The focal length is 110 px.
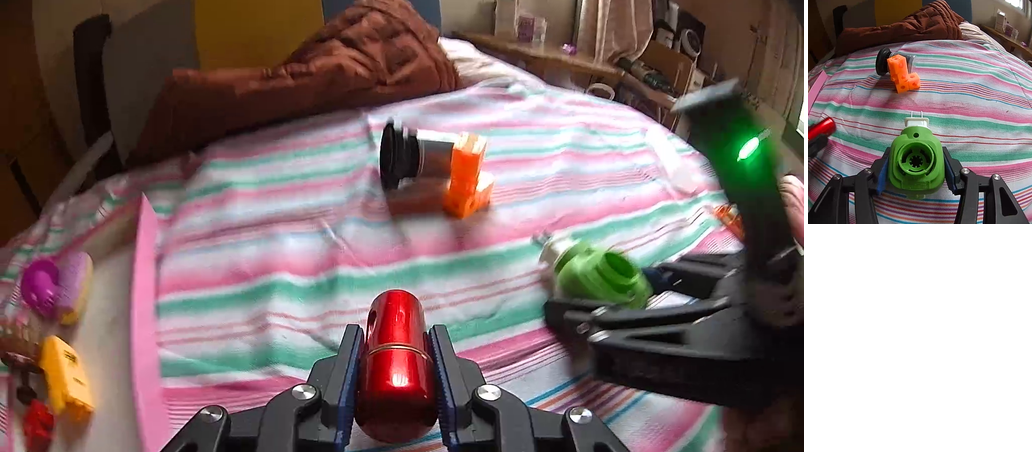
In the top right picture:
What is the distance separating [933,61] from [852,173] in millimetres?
257

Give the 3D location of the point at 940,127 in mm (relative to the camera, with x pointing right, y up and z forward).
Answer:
(26, -19, 136)

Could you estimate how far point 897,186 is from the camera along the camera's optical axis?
0.229ft

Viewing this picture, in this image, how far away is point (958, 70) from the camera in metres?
0.208

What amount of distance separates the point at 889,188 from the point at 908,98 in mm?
128

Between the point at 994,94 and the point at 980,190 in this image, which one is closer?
the point at 980,190

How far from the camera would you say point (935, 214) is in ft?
0.243

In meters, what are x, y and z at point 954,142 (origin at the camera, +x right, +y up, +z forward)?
(0.042, -0.036, 0.122)

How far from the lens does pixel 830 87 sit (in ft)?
0.678

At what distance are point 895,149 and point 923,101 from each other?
0.092m

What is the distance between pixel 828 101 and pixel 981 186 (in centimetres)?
28.1

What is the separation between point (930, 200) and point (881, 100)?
15.6cm

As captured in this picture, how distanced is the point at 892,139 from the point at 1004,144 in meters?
0.153

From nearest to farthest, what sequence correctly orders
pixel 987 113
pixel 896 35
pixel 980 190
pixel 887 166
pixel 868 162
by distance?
pixel 980 190 → pixel 887 166 → pixel 868 162 → pixel 987 113 → pixel 896 35

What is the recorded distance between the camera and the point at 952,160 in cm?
8.8

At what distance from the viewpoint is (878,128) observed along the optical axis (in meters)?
0.139

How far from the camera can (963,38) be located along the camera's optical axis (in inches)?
13.47

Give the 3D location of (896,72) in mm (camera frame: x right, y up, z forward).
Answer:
(-33, 56, 144)

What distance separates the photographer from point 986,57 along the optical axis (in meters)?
0.249

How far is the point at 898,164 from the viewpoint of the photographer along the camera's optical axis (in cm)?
7.8

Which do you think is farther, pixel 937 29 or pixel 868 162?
pixel 937 29

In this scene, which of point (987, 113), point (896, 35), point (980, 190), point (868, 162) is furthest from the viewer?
point (896, 35)

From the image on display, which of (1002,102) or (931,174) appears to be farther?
(1002,102)
